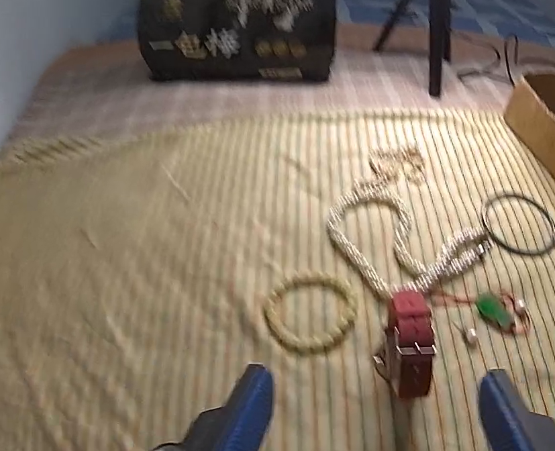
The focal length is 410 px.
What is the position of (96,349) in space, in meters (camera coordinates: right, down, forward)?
(-0.128, 0.079, 0.256)

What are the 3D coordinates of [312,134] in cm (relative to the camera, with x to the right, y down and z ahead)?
(3.1, -8.7, 38.9)

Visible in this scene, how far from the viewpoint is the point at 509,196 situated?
325mm

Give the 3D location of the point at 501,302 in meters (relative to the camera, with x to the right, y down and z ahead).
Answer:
(0.158, 0.053, 0.259)

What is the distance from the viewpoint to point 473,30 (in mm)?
636

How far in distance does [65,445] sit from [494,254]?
33.8cm

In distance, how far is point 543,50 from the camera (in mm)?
566

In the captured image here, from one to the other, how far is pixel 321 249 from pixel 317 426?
0.13 metres

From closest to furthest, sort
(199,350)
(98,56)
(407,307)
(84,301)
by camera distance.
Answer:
1. (407,307)
2. (199,350)
3. (84,301)
4. (98,56)

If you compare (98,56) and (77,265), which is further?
(98,56)

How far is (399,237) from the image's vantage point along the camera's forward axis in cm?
29.9

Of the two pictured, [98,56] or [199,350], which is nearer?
[199,350]

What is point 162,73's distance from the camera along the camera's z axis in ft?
1.59

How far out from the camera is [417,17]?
665 mm

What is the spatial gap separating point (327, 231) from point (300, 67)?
23.0 centimetres

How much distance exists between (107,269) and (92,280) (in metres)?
0.01

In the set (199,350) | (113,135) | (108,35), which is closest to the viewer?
(199,350)

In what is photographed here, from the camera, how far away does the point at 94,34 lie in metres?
0.67

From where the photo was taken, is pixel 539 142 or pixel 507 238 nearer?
pixel 507 238

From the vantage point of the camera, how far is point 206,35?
0.44 metres

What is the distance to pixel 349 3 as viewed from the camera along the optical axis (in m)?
0.71

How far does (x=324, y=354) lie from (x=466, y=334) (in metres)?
0.10

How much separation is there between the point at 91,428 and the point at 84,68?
0.50m
